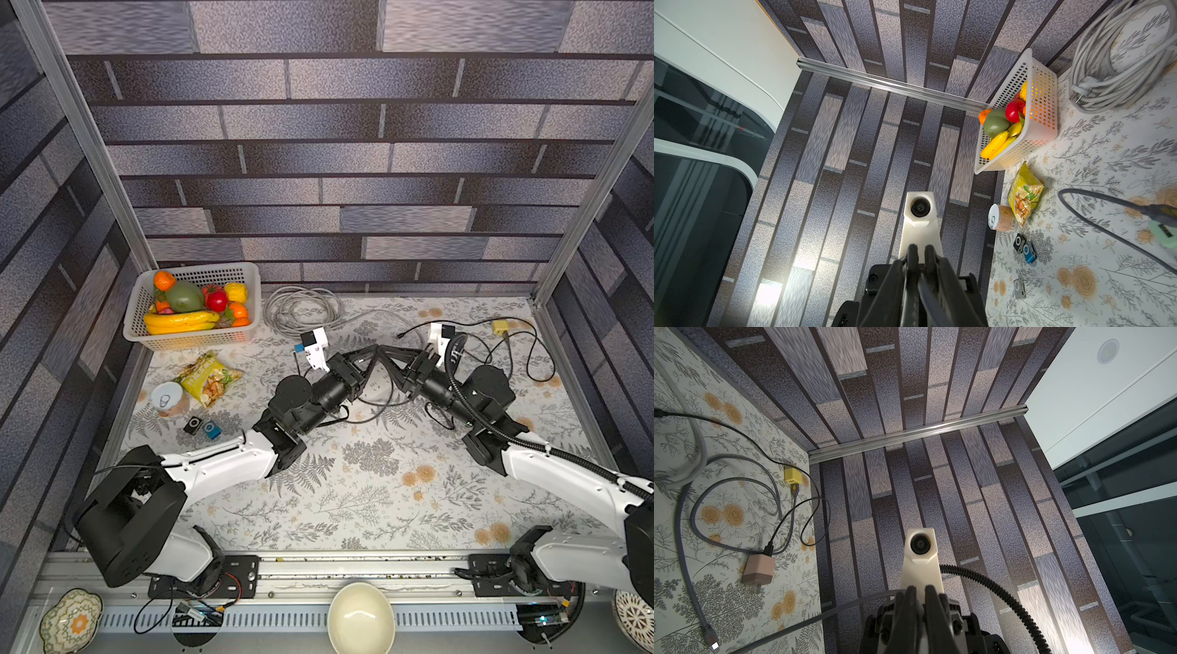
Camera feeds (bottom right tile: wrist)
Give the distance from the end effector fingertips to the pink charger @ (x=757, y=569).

Around 14.9 in

